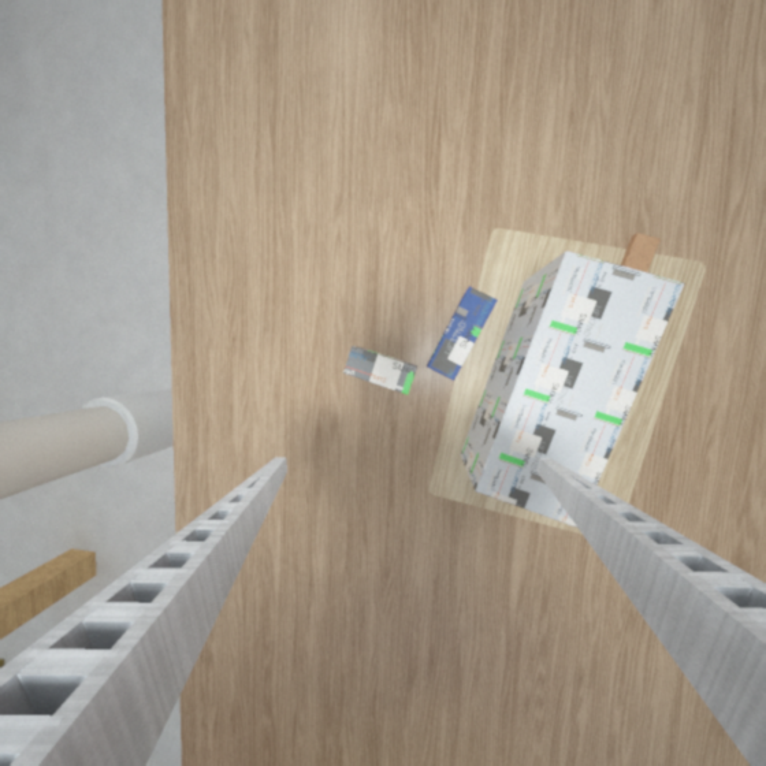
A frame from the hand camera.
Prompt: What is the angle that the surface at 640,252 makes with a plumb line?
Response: 90 deg.

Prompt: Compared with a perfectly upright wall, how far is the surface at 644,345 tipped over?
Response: 90 deg.

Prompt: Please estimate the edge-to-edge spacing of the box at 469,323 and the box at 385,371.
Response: 1 cm.

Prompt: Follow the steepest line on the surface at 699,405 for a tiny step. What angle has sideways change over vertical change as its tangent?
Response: 90 deg.

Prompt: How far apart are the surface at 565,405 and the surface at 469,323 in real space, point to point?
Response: 11 cm.

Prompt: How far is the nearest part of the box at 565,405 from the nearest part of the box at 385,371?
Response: 8 cm.

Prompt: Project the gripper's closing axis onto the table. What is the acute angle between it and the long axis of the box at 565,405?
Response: 72 deg.

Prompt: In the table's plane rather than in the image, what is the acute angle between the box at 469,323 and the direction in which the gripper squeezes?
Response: 63 deg.

